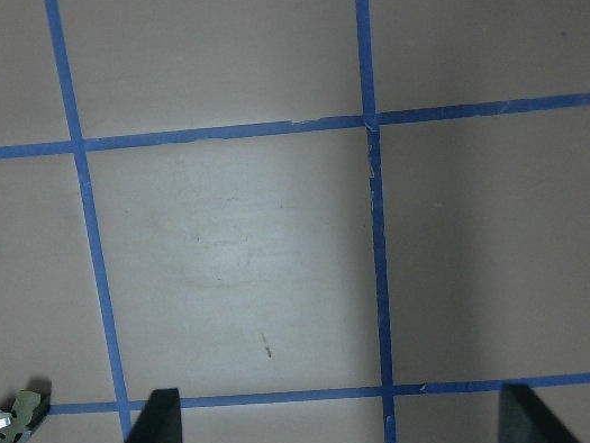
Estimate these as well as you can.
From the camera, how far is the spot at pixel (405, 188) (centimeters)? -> 42.7cm
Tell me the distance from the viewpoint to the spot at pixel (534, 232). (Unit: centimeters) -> 43.0cm
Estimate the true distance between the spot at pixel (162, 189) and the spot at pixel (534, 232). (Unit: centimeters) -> 31.1cm
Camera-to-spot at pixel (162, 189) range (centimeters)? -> 43.6cm
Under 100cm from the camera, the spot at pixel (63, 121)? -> yes
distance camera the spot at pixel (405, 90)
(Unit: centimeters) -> 40.9cm
